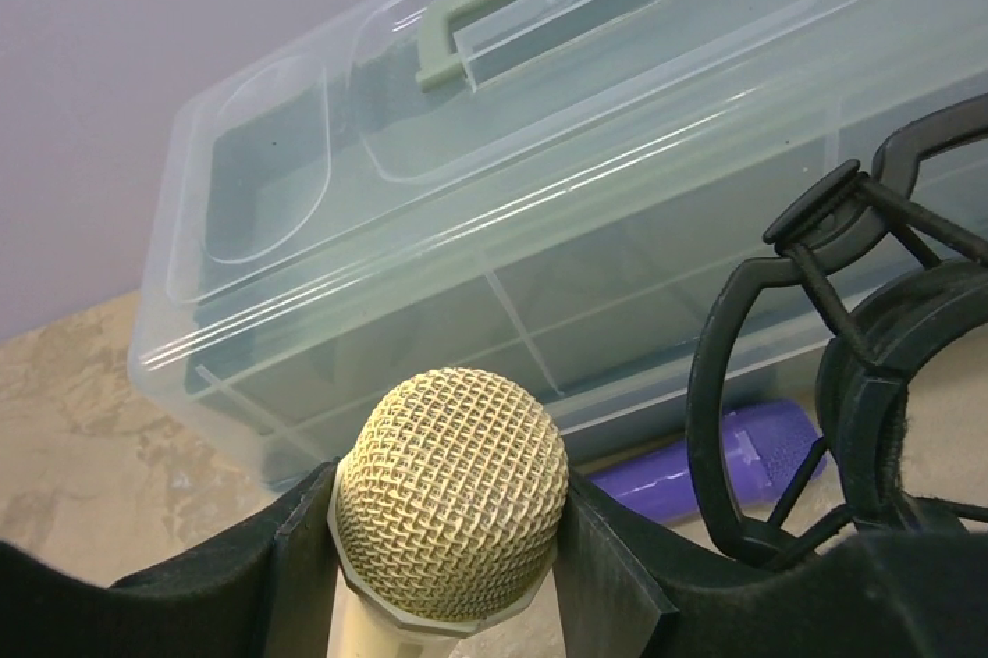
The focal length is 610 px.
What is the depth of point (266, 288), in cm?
21.7
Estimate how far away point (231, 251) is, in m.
0.235
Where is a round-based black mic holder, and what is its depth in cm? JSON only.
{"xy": [855, 209], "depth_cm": 15.0}
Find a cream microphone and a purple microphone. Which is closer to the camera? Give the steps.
Cream microphone: at (450, 484), depth ≈ 10.5 cm
Purple microphone: at (770, 434), depth ≈ 27.8 cm
Compare the depths: 10.5 < 27.8
Closer: cream microphone
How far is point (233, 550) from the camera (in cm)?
8.0
